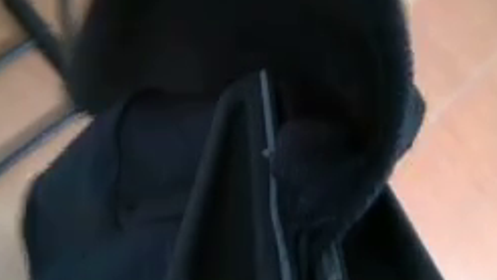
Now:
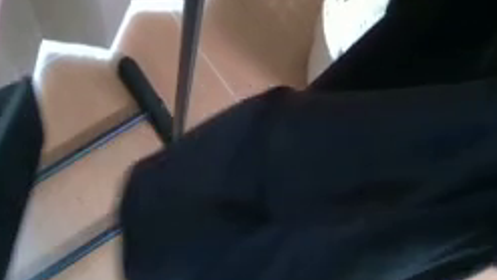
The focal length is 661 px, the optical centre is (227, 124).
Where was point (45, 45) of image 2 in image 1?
out of view
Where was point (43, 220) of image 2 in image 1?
out of view
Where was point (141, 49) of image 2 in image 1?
out of view
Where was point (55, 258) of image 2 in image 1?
out of view
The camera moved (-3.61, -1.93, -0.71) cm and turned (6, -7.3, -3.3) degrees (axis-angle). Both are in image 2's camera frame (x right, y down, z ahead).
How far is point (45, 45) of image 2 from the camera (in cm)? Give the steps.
Same point in image 1: out of view, so can't triangulate
Depth by eye ≈ 130.8 cm
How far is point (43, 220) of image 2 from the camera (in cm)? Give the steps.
Same point in image 1: out of view, so can't triangulate
Depth by eye ≈ 122.9 cm
